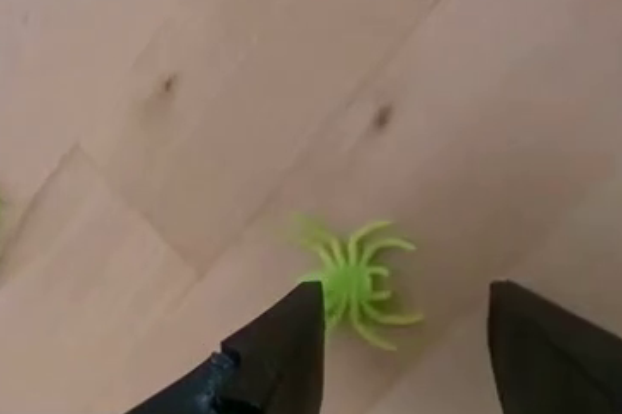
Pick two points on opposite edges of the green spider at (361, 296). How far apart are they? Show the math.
True size ~ 2.2 cm
Endpoints: (361, 229), (361, 335)
Apparent size = 335 - 229 = 106 px
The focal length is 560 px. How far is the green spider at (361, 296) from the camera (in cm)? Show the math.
Distance = focal length * true size / apparent size = 560 * 2.2 / 106 = 11.6 cm
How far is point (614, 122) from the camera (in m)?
0.104
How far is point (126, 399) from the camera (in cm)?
13.1
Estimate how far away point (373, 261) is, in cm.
11.6
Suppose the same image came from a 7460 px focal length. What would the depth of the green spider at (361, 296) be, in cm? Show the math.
Distance = focal length * true size / apparent size = 7460 * 2.2 / 106 = 154.8 cm
